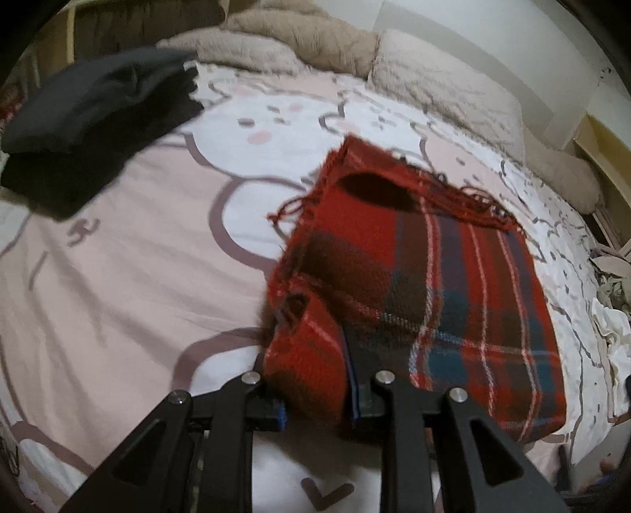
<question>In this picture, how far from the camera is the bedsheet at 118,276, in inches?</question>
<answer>It's about 4.7 in away.</answer>
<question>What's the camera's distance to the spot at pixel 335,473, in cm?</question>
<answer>The camera is 9.1 cm from the spot at pixel 335,473.</answer>
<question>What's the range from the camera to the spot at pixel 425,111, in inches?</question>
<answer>Around 21.7 in.</answer>
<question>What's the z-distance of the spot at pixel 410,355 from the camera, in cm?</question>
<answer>Looks like 12.0 cm.</answer>
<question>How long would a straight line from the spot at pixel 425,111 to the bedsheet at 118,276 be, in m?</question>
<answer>Just about 0.795 m.</answer>
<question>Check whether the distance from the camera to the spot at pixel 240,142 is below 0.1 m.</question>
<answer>nope</answer>
